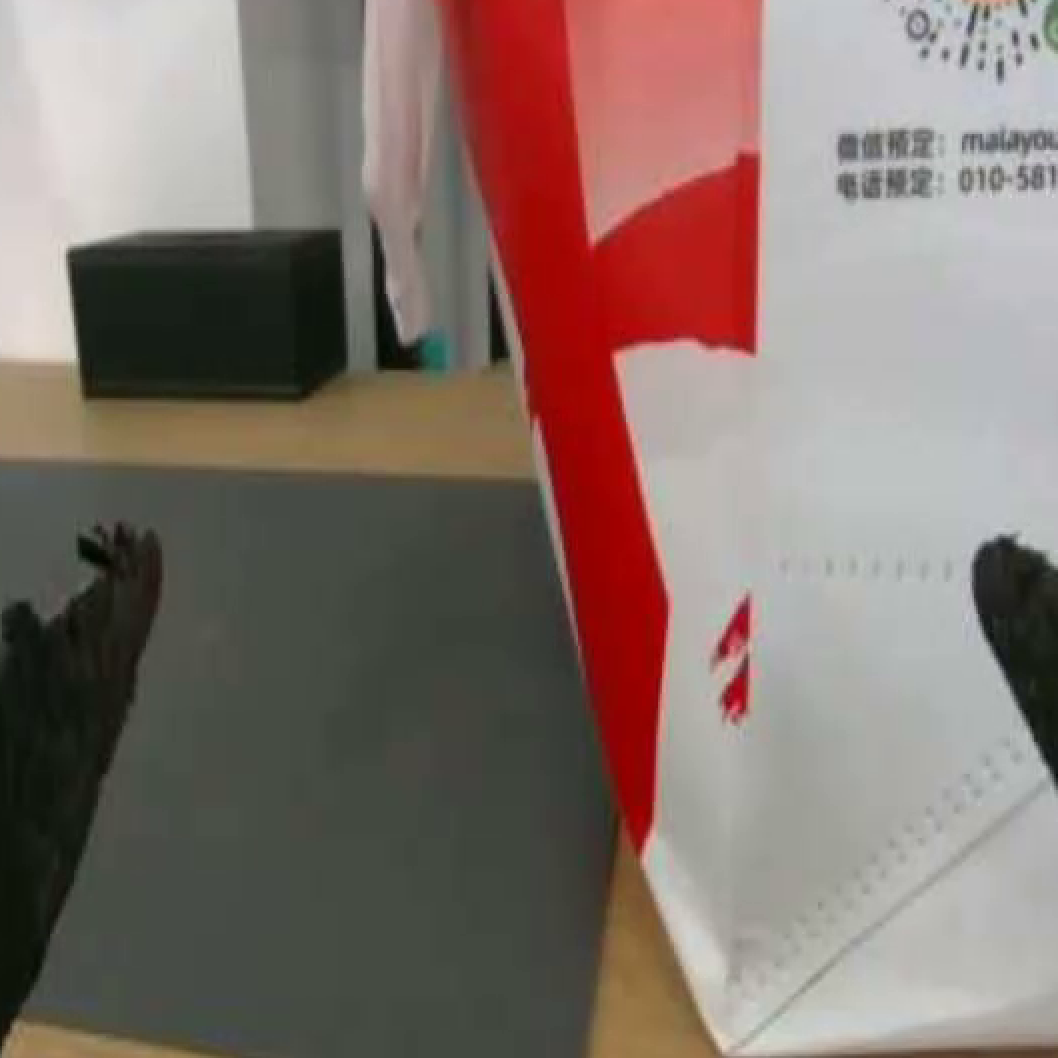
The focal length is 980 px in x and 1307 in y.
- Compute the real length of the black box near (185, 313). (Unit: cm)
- 22.3 centimeters
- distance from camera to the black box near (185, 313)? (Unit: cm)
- 79.5 centimeters
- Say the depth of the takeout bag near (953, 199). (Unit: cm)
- 21.3 centimeters
